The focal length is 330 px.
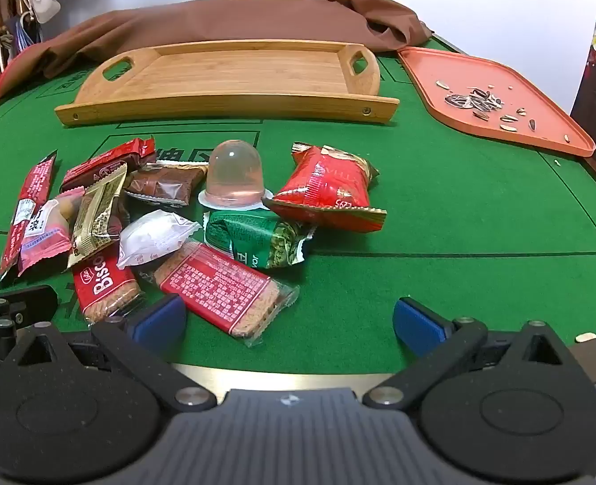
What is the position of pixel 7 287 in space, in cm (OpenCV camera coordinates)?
(-18.7, 3.4, 15.3)

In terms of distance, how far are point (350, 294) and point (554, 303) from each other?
13.7 cm

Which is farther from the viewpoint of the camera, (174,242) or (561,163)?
(561,163)

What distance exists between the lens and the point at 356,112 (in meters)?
0.294

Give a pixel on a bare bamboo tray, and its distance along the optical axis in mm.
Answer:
(228,66), 399 mm

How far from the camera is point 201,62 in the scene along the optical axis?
419 millimetres

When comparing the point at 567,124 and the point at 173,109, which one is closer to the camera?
the point at 173,109

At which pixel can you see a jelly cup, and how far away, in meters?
(235, 175), 0.192 meters

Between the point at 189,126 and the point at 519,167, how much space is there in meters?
0.328

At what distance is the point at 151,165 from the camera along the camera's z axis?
21.2 centimetres

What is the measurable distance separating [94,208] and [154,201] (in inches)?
1.56

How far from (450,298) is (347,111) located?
20.2cm

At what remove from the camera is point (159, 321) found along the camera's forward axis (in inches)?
4.38

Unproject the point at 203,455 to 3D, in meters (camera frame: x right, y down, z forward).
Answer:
(-0.014, 0.033, 0.042)

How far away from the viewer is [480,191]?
238 millimetres

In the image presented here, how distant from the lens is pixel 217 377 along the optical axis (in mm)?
133

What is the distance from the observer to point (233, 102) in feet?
0.954

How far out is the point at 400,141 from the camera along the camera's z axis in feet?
0.932

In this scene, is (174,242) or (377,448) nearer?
(377,448)
